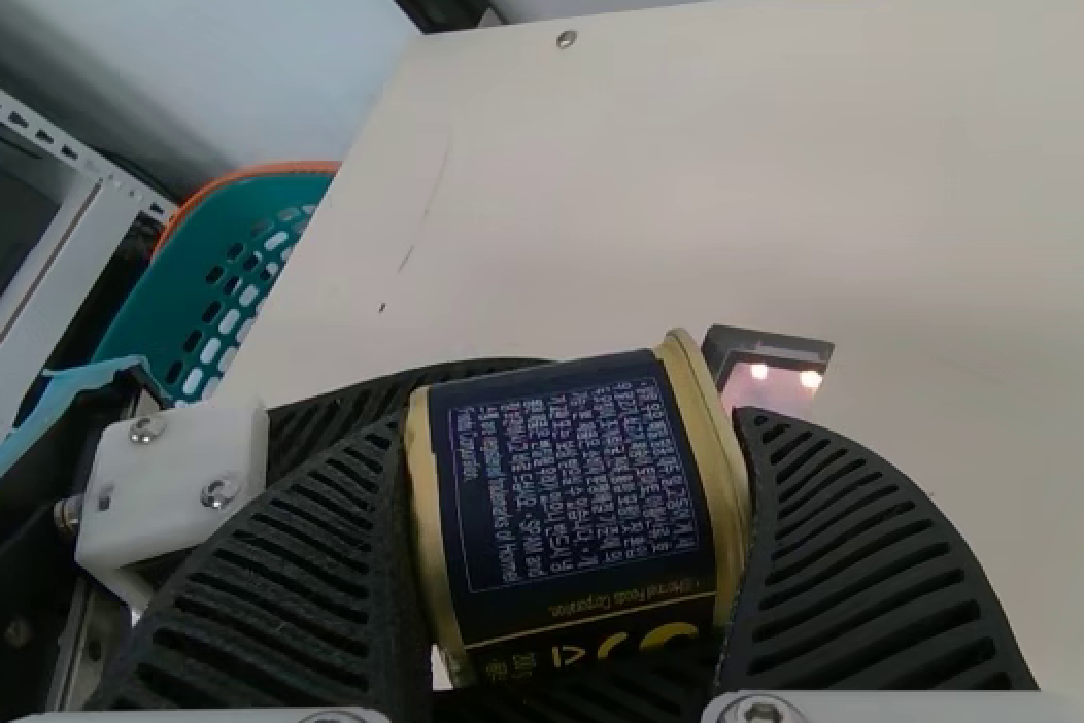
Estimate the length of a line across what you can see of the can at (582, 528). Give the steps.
True size ≈ 4.3 cm
Edges: (546, 366), (611, 653)
Size in pixels = √((611 - 546)² + (653 - 366)²) = 294 px
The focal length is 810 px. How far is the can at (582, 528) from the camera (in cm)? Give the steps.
Depth = focal length × true size / size in pixels = 810 × 4.3 / 294 = 11.8 cm
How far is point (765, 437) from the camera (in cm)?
11.8
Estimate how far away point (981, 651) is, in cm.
8.1
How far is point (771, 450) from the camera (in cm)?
11.3
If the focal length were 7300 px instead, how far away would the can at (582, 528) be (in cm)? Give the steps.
Depth = focal length × true size / size in pixels = 7300 × 4.3 / 294 = 106.8 cm
